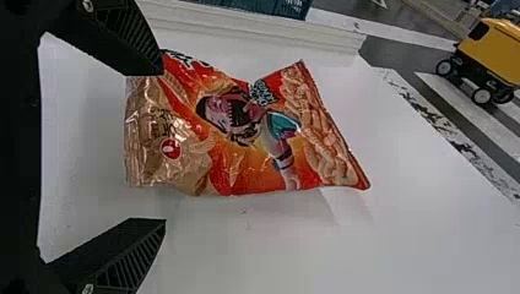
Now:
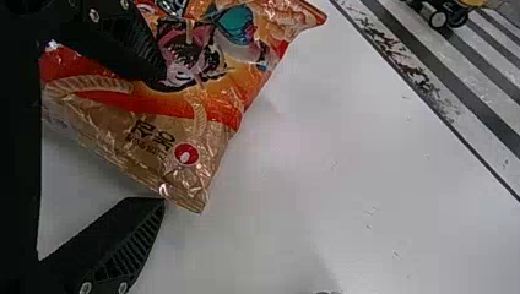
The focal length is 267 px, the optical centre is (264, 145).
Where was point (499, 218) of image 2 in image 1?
out of view
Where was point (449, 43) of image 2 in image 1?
[495, 119]
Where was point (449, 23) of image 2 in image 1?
[493, 100]
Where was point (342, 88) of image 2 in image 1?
[465, 227]
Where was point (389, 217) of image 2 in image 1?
out of view
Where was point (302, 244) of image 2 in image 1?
out of view
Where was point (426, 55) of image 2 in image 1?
[472, 131]
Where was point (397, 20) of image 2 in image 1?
[439, 95]
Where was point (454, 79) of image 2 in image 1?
[507, 157]
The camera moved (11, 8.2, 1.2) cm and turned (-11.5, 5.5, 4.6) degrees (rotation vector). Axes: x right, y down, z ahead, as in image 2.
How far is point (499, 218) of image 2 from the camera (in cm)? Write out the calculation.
Same point in image 1: out of view, so can't triangulate
Depth by eye: about 28.5 cm
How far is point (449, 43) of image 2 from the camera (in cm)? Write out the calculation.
Same point in image 1: (495, 119)
Lens distortion: small
With the camera's turn undone = (495, 119) rotated by (11.5, -5.5, -4.6) degrees = (458, 50)
Shift in x = 458 - 449 = 9 px, too small to triangulate
Depth by eye: about 284.4 cm
